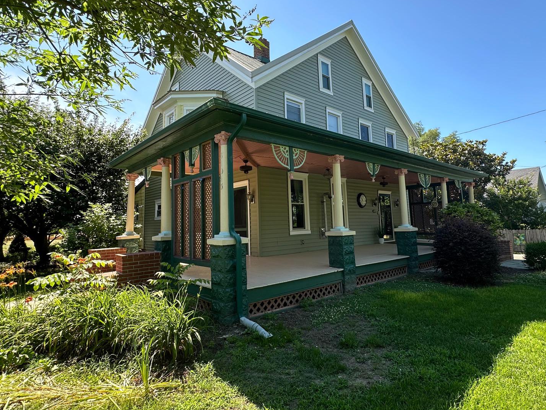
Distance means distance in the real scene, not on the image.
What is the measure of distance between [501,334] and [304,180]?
6800mm

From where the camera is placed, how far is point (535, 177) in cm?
2991

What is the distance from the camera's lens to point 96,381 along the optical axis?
129 inches

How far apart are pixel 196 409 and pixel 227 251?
92.6 inches

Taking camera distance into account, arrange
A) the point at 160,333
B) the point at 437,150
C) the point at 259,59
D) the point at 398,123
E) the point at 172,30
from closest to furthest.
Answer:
the point at 172,30
the point at 160,333
the point at 259,59
the point at 398,123
the point at 437,150

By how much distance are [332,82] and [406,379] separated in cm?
1031

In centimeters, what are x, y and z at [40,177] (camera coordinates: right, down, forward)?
(-359, -45, 479)

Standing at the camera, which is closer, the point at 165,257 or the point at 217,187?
the point at 217,187

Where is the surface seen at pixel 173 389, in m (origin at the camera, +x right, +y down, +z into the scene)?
(-0.98, 1.80, 3.17)

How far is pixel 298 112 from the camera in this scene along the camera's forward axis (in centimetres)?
1014

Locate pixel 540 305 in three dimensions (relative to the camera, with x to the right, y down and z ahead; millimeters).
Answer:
(4929, 1822, 5592)

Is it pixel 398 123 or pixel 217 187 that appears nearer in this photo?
pixel 217 187

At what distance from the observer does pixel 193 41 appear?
3.06m

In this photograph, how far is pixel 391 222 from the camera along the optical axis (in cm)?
1366

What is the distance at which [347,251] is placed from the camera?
22.0 feet

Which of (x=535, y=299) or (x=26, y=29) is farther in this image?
(x=535, y=299)

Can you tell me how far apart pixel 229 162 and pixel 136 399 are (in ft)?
11.0

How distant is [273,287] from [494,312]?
12.4 ft

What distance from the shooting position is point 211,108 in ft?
15.5

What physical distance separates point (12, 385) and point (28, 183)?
120 inches

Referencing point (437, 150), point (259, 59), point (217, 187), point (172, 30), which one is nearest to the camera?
point (172, 30)

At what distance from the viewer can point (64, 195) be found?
36.8 ft

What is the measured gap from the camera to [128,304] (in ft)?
13.8
